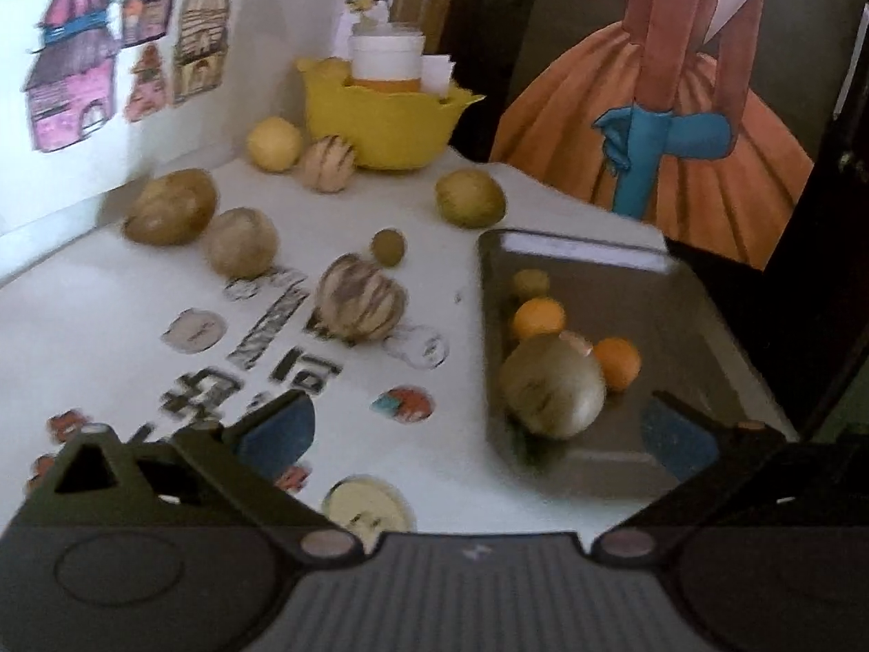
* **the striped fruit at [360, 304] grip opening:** 4.9 cm.
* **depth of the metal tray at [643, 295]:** 43.9 cm.
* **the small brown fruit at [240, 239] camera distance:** 30.2 cm.
